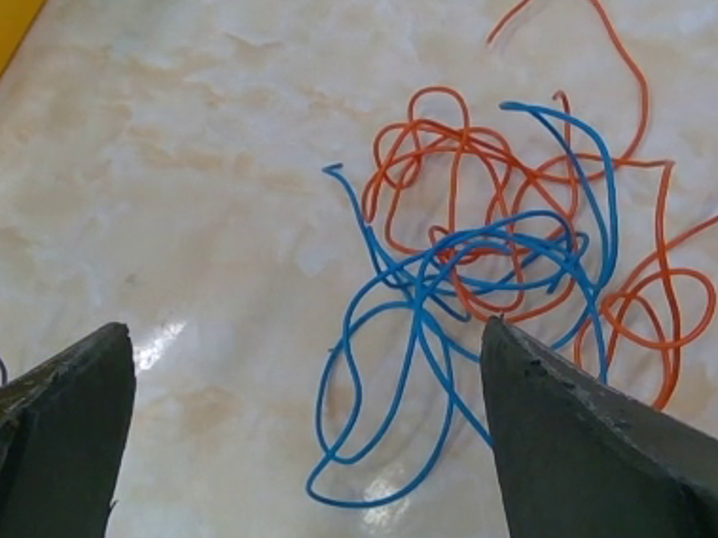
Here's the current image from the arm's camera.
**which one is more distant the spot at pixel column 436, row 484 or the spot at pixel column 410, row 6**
The spot at pixel column 410, row 6 is deeper.

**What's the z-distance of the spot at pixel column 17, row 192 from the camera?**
It's 31 centimeters away.

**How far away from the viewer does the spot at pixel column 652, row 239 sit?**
The camera is 26 centimeters from the spot at pixel column 652, row 239.

